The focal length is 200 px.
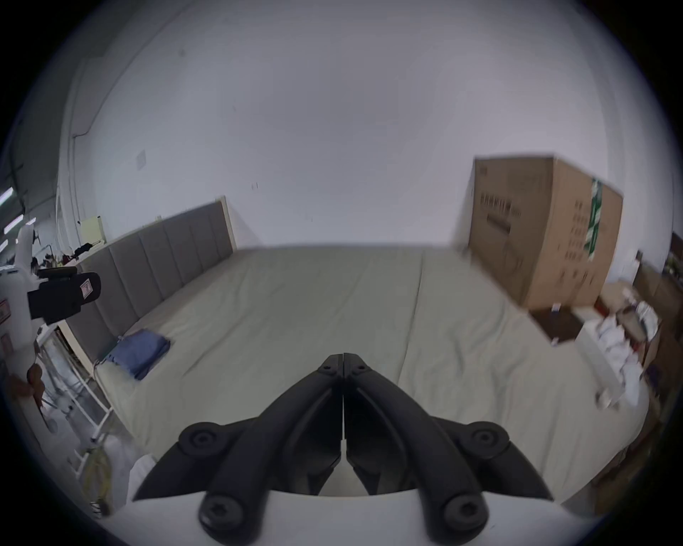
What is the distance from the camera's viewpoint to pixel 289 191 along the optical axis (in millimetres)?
1077

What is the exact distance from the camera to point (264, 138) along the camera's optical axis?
951 mm

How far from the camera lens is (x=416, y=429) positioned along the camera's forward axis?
0.046 meters

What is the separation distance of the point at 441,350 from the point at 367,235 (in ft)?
2.624

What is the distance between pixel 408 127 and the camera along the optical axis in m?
0.809

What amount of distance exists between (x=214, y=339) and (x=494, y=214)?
1.147 m

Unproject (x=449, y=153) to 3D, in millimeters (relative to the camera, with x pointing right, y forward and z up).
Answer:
(557, 824, 620)

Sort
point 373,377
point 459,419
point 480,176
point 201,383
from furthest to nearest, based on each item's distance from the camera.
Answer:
point 480,176, point 201,383, point 459,419, point 373,377

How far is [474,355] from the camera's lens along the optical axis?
38.9cm

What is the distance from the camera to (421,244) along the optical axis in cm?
107.0

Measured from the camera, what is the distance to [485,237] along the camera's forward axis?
0.788 m

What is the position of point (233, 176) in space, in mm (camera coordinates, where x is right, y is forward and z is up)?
(-693, 1082, 625)

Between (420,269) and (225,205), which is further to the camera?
(225,205)

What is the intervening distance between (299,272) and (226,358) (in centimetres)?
49.1

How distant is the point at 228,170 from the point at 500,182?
4.860 ft

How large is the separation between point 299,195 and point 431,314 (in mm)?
925

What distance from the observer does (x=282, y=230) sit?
1.191m

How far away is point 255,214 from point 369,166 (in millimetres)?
753

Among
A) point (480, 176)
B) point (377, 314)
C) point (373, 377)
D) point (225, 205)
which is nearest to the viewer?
point (373, 377)

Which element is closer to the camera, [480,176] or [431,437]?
[431,437]

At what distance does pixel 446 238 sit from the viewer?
1.027 m

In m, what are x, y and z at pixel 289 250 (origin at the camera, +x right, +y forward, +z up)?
(-0.297, 1.128, 0.132)

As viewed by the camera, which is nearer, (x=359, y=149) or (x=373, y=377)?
(x=373, y=377)
